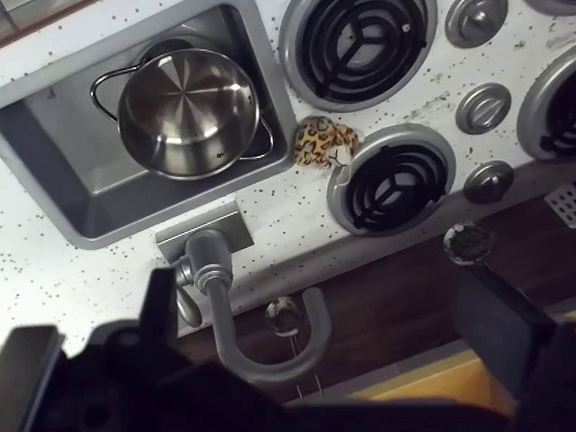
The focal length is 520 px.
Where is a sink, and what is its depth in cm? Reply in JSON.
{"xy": [62, 143], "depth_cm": 53.9}
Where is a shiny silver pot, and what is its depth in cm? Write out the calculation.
Pixel: (189, 112)
Edges: (118, 128), (257, 101)
Apparent size = sqrt((257 - 118)^2 + (128 - 101)^2) = 142 px
True size: about 13.0 cm
Depth = focal length * true size / apparent size = 520 * 13.0 / 142 = 47.6 cm
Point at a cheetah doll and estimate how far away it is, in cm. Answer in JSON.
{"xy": [319, 143], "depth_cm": 47.8}
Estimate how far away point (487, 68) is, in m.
0.48
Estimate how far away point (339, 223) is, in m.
0.56
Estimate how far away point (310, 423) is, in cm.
8.4
